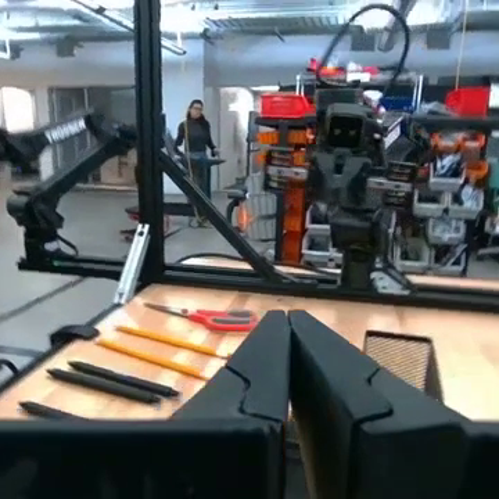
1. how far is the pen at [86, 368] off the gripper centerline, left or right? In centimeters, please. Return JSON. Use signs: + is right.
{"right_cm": -18.3}
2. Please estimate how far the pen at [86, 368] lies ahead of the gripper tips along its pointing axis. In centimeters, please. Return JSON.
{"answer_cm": 32.7}
